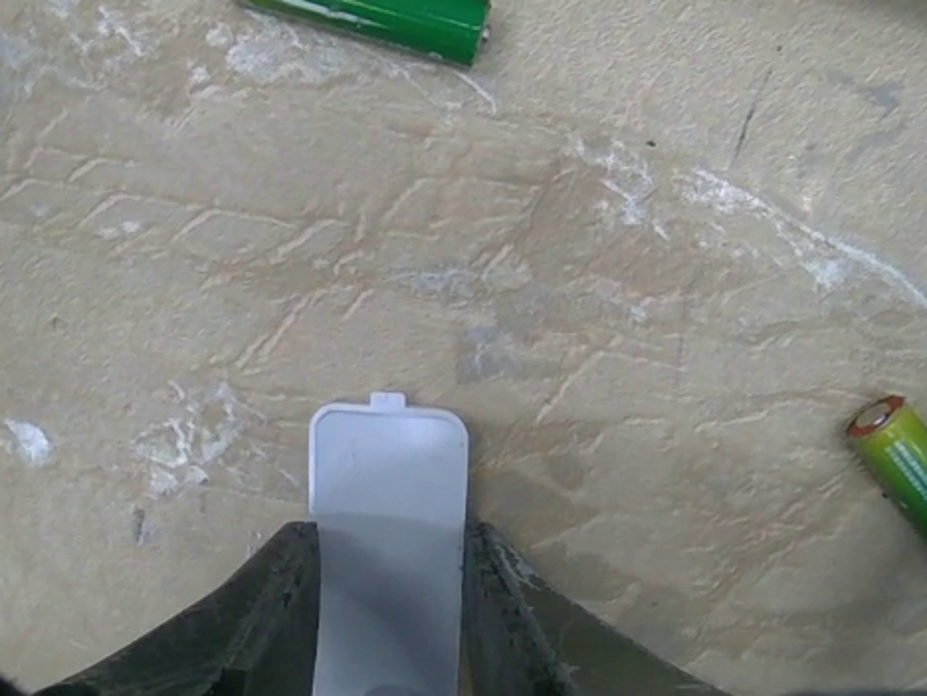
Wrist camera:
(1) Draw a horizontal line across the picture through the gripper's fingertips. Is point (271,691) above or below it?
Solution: below
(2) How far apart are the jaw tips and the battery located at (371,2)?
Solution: roughly 87 millimetres
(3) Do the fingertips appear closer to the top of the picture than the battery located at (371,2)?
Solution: no
